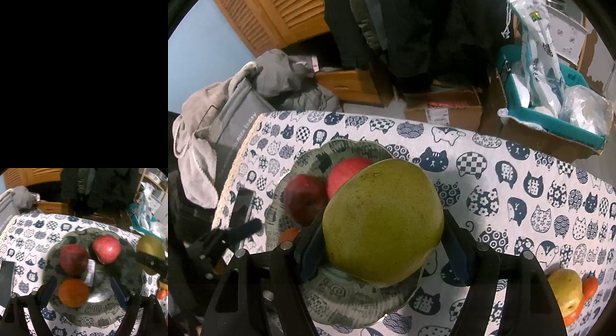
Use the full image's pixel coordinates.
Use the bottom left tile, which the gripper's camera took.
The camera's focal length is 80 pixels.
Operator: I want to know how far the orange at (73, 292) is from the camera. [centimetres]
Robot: 13.5 cm
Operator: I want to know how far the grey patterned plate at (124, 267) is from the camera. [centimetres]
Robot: 21.4 cm
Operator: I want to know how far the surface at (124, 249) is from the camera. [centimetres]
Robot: 21.7 cm
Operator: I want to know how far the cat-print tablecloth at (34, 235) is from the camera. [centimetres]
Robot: 22.8 cm
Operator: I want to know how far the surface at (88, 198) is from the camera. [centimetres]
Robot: 37.8 cm
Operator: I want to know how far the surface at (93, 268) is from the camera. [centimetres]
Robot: 21.4 cm
